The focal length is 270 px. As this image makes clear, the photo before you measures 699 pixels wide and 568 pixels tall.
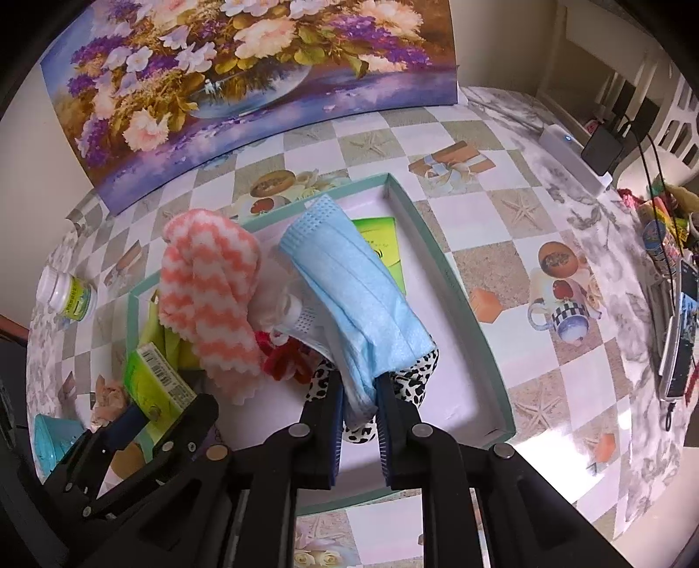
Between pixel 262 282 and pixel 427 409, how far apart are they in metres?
0.17

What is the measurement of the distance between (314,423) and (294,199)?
230 mm

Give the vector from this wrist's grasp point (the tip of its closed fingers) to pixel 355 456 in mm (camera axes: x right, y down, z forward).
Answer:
(0, 71, 44)

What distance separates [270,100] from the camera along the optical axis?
0.26m

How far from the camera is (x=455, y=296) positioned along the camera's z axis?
18.5 centimetres

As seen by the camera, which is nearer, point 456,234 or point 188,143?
point 456,234

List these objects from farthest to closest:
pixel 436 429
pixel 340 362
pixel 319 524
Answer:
1. pixel 319 524
2. pixel 340 362
3. pixel 436 429

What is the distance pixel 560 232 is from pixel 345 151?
0.826 ft

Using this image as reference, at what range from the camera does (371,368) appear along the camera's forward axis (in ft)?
0.35

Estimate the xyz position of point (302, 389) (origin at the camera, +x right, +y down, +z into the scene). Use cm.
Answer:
(-3.9, 6.1, 19.2)

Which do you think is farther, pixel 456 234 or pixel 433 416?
pixel 456 234

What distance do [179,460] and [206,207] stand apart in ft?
0.92

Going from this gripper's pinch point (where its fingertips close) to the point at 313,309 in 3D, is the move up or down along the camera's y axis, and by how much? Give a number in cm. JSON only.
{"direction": "up", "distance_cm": 3.6}

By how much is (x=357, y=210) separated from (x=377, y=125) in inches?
5.72

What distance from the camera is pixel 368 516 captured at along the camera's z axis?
0.518 feet

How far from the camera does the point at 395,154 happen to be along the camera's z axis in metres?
0.26

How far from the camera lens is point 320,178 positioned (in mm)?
257

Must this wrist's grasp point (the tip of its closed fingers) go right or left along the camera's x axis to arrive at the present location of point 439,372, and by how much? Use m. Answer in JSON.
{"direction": "right", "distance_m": 0.061}

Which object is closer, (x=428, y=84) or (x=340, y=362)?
(x=340, y=362)

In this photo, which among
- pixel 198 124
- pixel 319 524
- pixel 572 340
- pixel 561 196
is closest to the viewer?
pixel 319 524

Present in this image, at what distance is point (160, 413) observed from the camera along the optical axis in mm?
122

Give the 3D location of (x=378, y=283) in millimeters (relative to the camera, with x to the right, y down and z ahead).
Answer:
(10, -10, 112)

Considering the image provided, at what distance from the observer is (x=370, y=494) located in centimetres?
14.6

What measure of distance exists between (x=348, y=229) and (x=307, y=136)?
0.25m

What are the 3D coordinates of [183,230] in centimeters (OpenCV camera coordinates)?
(-11.7, -5.3, 15.3)

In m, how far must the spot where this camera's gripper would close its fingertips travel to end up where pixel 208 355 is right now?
0.09

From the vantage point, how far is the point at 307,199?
21.5cm
